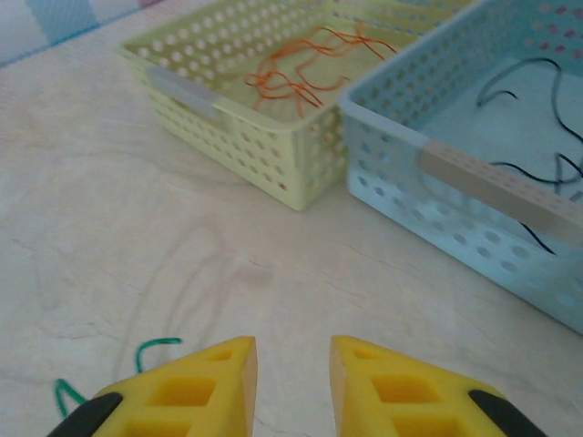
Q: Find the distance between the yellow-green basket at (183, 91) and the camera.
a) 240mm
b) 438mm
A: a
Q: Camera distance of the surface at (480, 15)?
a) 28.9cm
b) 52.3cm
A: a
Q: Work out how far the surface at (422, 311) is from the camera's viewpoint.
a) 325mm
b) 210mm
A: b
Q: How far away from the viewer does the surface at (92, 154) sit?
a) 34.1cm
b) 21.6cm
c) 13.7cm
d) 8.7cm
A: a
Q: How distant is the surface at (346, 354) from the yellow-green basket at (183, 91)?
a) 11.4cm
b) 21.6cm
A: b
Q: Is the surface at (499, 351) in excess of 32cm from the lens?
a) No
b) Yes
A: a
